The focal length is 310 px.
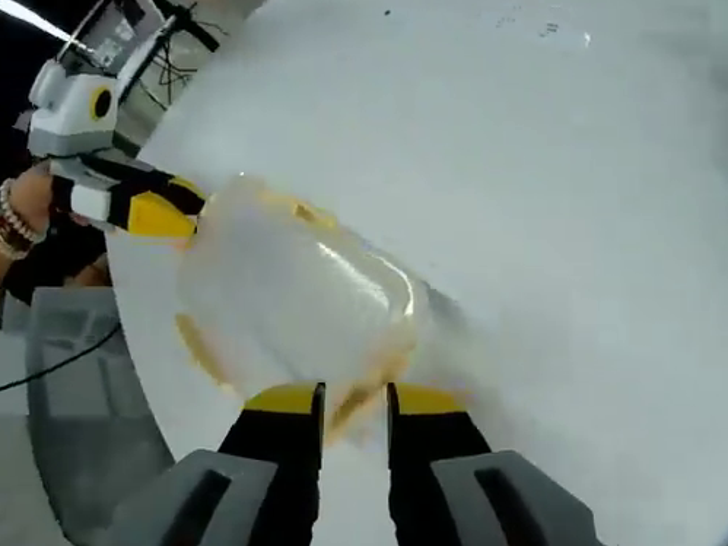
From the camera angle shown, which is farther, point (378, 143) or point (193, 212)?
point (378, 143)

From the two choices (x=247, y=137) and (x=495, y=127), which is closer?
(x=495, y=127)

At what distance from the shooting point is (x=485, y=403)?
0.164m

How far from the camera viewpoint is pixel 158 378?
297mm

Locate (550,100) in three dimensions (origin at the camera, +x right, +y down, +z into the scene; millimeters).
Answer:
(151, -132, 184)

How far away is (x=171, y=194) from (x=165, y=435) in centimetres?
27.4

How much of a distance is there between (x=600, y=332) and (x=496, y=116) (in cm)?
17.2

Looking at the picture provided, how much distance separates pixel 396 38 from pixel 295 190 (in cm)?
21.1

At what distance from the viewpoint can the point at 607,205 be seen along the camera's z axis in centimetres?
15.4

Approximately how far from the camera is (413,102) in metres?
0.238

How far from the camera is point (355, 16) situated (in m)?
0.321

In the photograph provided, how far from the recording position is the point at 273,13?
1.517ft

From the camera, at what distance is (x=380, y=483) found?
0.174m

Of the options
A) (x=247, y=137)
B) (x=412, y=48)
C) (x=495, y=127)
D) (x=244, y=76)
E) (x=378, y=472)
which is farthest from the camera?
(x=244, y=76)

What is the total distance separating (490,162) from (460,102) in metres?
0.066

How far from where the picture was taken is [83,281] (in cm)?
59.7

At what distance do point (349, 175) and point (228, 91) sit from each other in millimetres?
345

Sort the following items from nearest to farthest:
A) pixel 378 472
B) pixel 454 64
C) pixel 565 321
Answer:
pixel 565 321 < pixel 378 472 < pixel 454 64

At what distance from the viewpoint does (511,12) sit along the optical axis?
0.703ft

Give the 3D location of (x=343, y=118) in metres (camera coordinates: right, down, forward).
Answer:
(-0.018, -0.147, 0.269)

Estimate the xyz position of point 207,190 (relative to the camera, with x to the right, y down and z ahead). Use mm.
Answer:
(-195, -101, 341)

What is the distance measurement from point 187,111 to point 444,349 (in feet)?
2.000
